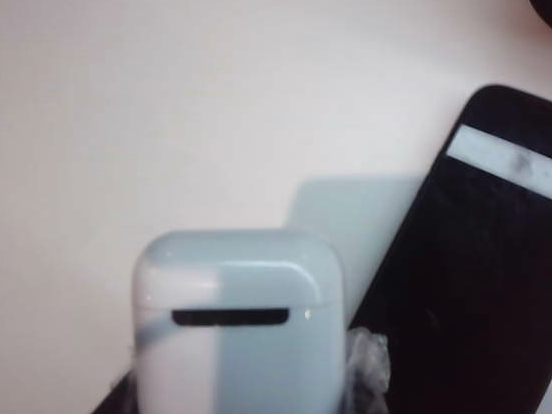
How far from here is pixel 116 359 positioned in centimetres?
24.3

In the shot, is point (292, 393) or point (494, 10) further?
point (494, 10)

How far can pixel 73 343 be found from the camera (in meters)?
0.252

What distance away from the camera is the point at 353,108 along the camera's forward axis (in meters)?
0.244

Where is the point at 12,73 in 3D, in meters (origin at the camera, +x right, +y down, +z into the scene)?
(-0.178, -0.090, 0.312)

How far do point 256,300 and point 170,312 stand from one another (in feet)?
0.054

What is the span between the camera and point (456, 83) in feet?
0.765

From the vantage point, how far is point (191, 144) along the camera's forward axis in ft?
0.867

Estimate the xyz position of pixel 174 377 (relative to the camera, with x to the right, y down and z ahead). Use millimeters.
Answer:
(-19, 32, 85)

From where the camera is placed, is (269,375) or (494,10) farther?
(494,10)

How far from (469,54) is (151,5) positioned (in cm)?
19.8

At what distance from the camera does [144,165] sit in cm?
26.9

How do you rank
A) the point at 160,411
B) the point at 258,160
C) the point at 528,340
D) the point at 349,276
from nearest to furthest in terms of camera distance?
the point at 160,411, the point at 528,340, the point at 349,276, the point at 258,160

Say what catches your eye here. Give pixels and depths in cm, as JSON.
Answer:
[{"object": "case", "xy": [239, 337], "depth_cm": 8.7}, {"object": "phone", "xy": [491, 282], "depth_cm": 19.5}]

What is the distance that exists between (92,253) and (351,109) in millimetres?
166

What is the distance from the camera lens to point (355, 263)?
0.224m

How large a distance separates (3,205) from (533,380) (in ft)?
0.985

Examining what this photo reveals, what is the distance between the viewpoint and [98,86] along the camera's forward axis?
29.1cm
